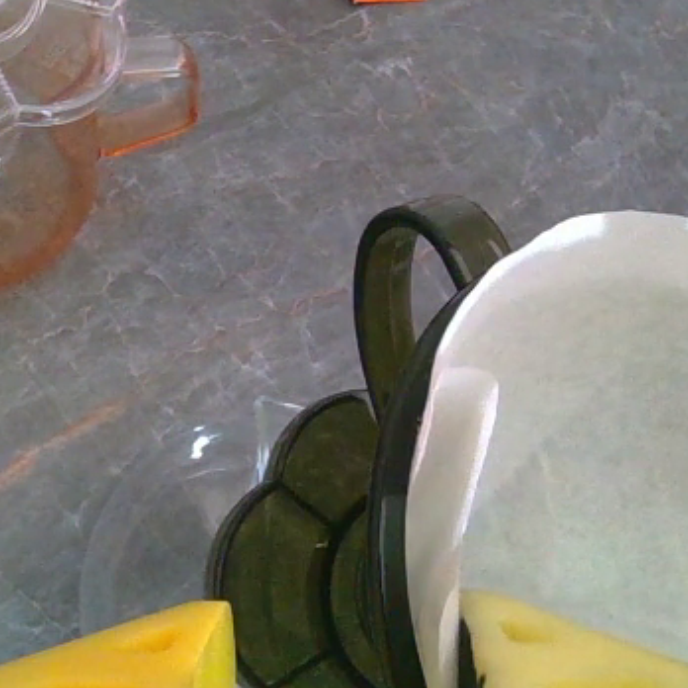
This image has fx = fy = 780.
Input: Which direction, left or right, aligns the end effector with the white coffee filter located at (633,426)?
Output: right
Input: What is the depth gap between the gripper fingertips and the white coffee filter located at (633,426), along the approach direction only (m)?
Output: 0.048 m
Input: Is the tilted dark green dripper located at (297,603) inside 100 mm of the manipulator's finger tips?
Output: yep
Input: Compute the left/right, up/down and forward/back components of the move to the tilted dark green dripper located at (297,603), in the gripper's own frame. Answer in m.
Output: left: 0.008 m / down: 0.046 m / forward: 0.052 m
